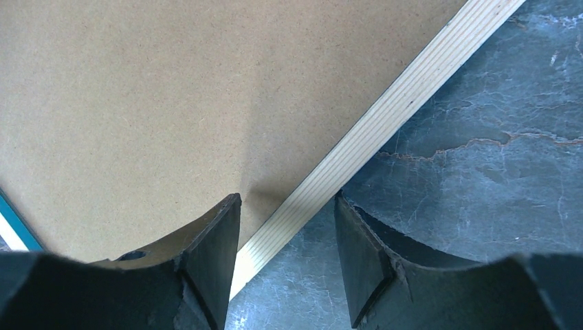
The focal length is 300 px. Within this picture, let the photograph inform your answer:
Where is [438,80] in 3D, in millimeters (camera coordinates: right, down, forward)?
(59, -34, 118)

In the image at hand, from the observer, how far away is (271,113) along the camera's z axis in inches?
5.95

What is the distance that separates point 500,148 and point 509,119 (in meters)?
0.01

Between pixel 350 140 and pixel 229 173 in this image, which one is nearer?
pixel 350 140

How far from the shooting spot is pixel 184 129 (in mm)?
167

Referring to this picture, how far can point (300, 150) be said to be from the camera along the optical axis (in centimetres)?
15.0

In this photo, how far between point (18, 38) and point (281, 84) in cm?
19.5

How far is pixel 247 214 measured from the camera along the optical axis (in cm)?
16.3

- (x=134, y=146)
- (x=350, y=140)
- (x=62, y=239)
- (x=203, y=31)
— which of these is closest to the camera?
(x=350, y=140)

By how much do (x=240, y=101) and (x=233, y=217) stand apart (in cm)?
6.2

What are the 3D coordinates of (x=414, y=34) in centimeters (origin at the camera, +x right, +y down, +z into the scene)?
(5.4, -5.7, 12.8)

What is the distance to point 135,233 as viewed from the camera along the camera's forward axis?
18.9 centimetres

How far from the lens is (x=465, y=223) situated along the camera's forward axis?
5.32 inches

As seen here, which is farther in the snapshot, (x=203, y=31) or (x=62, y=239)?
(x=62, y=239)

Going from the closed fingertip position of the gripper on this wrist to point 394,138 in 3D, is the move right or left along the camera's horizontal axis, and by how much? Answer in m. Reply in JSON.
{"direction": "right", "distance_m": 0.052}

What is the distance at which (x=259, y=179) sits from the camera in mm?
158

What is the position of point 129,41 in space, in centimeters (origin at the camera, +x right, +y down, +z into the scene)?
(-9.3, -7.2, 17.1)

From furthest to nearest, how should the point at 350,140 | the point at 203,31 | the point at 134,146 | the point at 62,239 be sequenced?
the point at 62,239, the point at 134,146, the point at 203,31, the point at 350,140

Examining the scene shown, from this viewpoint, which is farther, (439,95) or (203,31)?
(203,31)

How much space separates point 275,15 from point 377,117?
0.237 feet

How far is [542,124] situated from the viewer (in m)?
0.12

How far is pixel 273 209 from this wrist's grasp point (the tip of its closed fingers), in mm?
13

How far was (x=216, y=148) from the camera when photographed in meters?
0.16

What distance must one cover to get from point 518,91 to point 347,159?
76 millimetres

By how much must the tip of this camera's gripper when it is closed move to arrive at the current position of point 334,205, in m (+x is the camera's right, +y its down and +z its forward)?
(0.024, 0.003, 0.001)

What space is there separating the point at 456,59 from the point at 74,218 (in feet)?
0.81

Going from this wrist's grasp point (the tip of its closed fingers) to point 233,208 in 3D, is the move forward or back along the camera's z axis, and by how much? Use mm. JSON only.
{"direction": "back", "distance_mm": 22}
